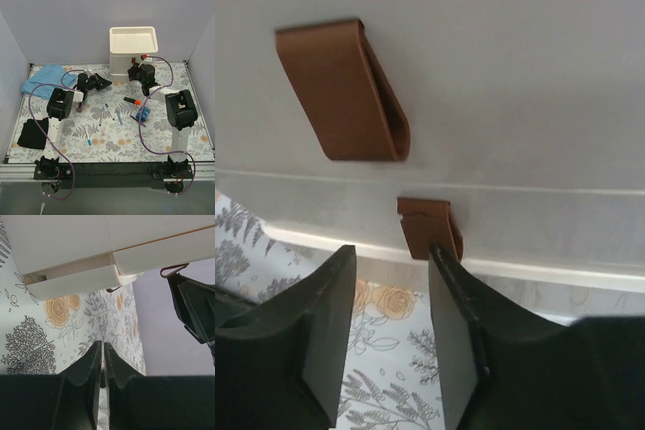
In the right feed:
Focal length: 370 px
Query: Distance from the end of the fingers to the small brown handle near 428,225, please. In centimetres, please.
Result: 2.0
